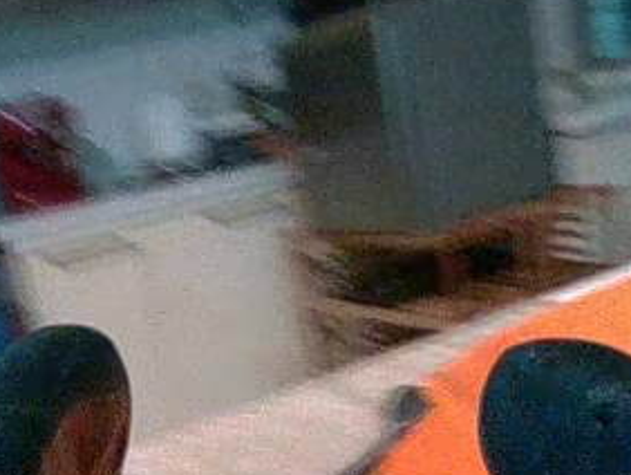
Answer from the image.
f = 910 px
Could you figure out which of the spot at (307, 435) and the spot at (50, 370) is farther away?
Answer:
the spot at (307, 435)
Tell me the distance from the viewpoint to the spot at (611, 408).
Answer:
8.0 cm
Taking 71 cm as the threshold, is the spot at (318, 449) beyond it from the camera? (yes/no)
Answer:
no
